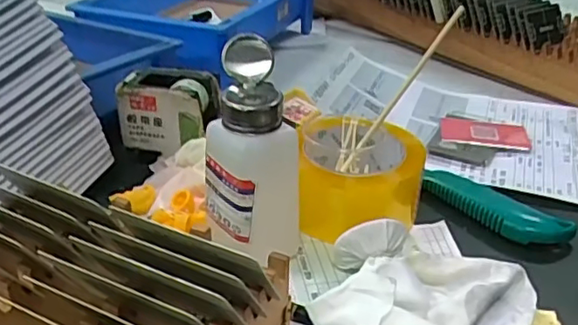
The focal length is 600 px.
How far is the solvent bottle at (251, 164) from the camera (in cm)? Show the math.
Endpoints: (256, 34), (260, 264)
True size ~ 15.5 cm
Apparent size = sqrt((260 - 256)**2 + (264 - 34)**2) = 230 px
Depth = focal length * true size / apparent size = 600 * 15.5 / 230 = 40.4 cm
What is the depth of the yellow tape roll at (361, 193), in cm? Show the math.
Endpoints: (299, 179), (421, 179)
True size ~ 9.5 cm
Apparent size = 421 - 299 = 122 px
Depth = focal length * true size / apparent size = 600 * 9.5 / 122 = 46.7 cm
